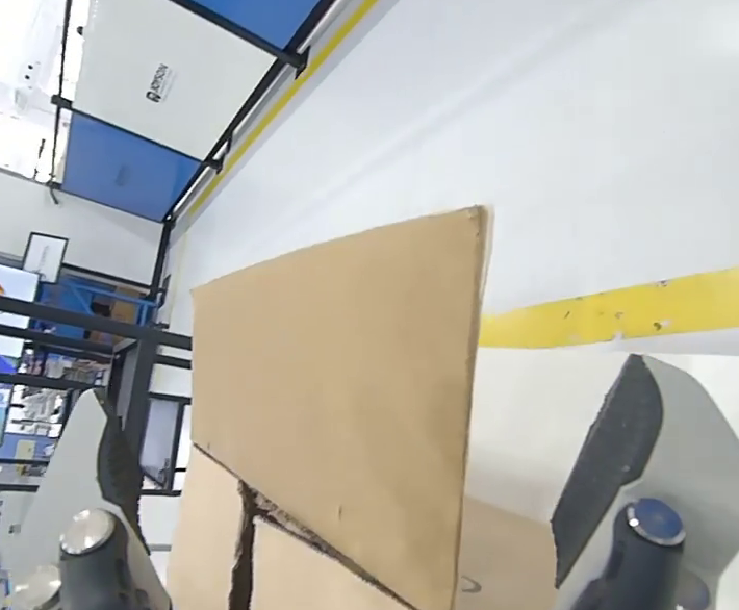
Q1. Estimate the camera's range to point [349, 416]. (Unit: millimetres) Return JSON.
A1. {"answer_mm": 176}

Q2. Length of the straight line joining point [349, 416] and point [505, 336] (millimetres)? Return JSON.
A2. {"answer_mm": 1007}

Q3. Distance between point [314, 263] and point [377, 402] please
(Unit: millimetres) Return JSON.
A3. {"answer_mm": 69}

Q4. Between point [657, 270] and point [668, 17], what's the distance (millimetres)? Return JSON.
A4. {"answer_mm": 535}

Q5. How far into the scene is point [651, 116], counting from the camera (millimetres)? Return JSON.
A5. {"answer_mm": 956}

